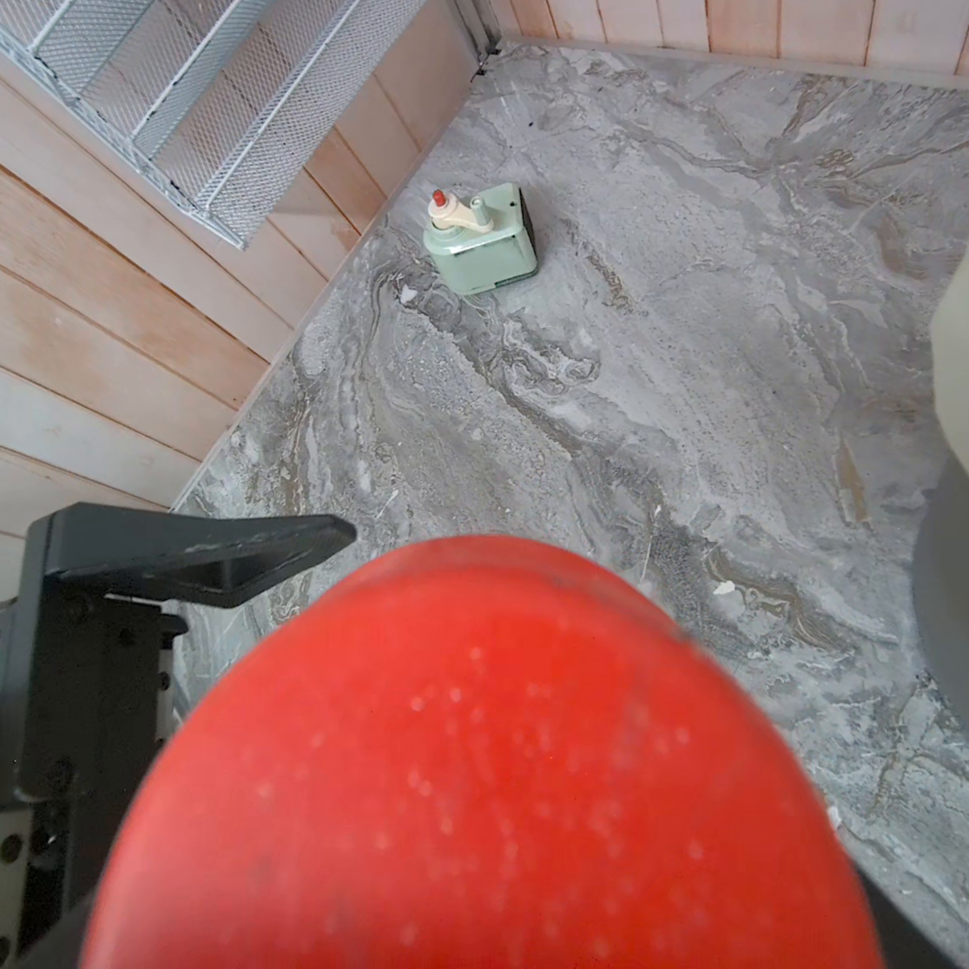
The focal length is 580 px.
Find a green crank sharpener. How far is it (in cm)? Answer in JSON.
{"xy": [480, 240], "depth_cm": 47.7}
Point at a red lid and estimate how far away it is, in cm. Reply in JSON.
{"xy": [405, 814], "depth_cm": 4.9}
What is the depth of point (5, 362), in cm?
52.6
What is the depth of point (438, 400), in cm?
51.7
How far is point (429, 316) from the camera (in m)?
0.557
